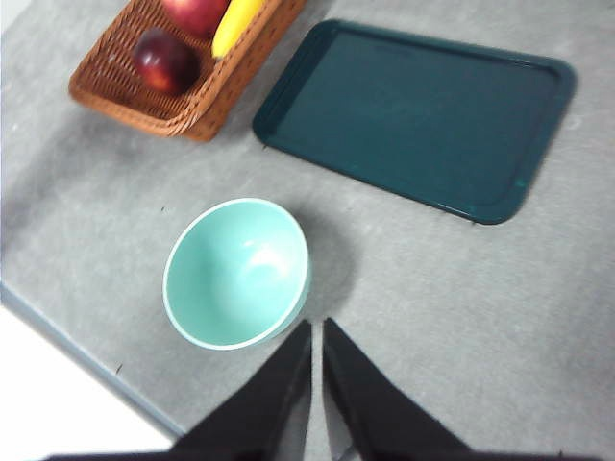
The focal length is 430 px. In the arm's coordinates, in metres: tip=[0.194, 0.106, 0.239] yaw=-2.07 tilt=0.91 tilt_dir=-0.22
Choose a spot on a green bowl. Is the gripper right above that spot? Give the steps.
Green bowl: at (235, 285)
Spot straight below the gripper: (417, 411)
Offset right in the picture ≈ -0.141 m
Offset up in the picture ≈ 0.101 m
Picture right, in the arm's axes = (cos(yaw), sin(yaw)) = (cos(-2.07), sin(-2.07)) = (-0.479, -0.878)
Picture up, in the arm's axes = (-sin(yaw), cos(yaw)) = (0.878, -0.479)
Move = offset right · picture right + offset up · picture up = -0.141 · (-0.479, -0.878) + 0.101 · (0.878, -0.479) = (0.156, 0.075) m
Goal = tip + move = (0.194, 0.106) + (0.156, 0.075) = (0.350, 0.181) m
Distance to move = √(0.156² + 0.075²) = 0.173 m
Lined up (within 0.02 m)? 0.173 ≥ 0.02, so no
